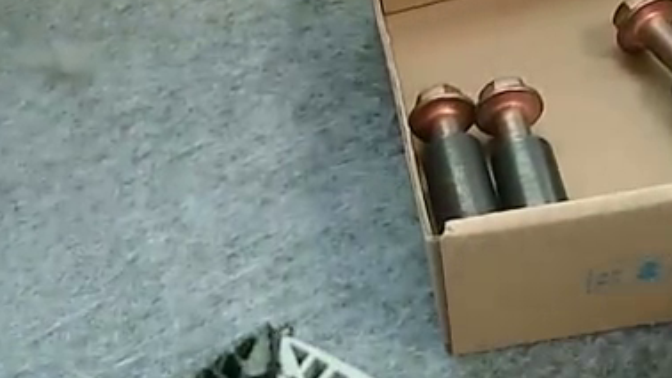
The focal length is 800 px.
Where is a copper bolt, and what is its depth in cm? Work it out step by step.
Pixel: (443, 109)
Endpoints: (409, 119), (471, 102)
Span in pixels = sqrt((471 - 409)**2 + (119 - 102)**2) = 64 px
Real span ~ 1.9 cm
Depth = focal length * real span / span in pixels = 800 * 1.9 / 64 = 23.8 cm
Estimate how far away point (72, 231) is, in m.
0.268
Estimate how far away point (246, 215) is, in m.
0.256
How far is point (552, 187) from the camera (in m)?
0.216
